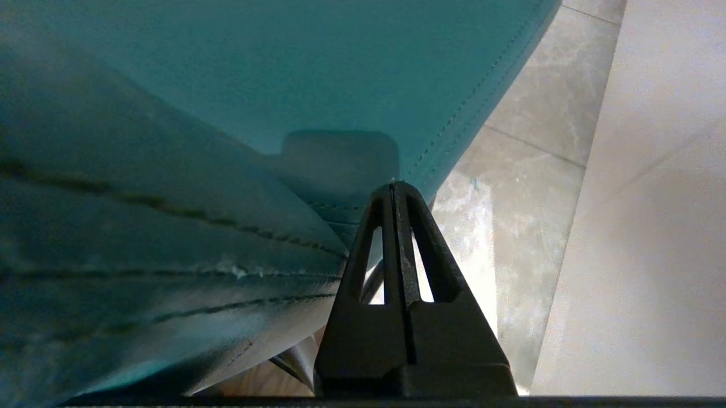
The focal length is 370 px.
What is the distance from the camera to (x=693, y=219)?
519 mm

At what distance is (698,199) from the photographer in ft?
1.75

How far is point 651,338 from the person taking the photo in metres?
0.46

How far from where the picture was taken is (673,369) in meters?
0.41

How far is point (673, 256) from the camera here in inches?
20.15

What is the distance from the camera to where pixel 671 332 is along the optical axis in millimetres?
440

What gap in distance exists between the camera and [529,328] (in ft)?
2.40
